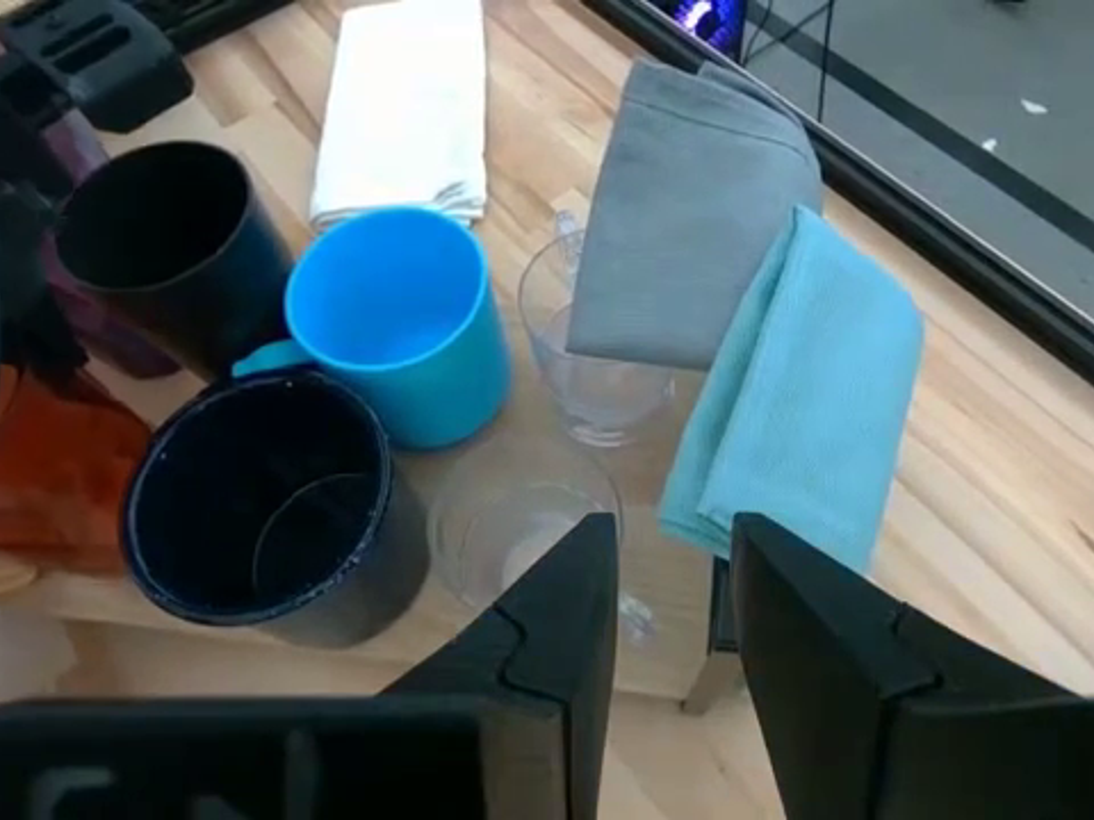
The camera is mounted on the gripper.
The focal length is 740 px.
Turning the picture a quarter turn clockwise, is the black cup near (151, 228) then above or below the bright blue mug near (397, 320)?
above
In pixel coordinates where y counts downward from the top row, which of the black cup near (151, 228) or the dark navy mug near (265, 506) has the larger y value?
the dark navy mug
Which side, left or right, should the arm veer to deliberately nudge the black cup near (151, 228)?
left
